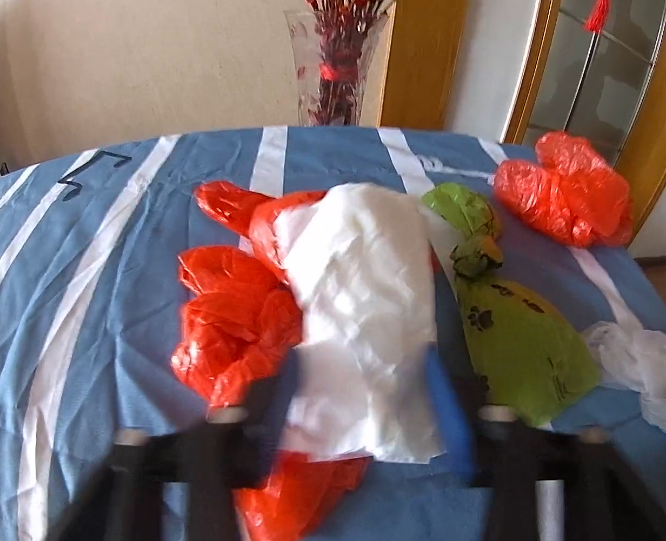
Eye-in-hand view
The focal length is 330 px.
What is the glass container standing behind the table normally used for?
It is normally used for holding and displaying flowers.
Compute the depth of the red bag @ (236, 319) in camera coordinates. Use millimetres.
137
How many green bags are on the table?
Just one
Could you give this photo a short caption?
Crumpled plastic bags on a striped tablecloth
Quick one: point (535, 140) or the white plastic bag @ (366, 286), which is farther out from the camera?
point (535, 140)
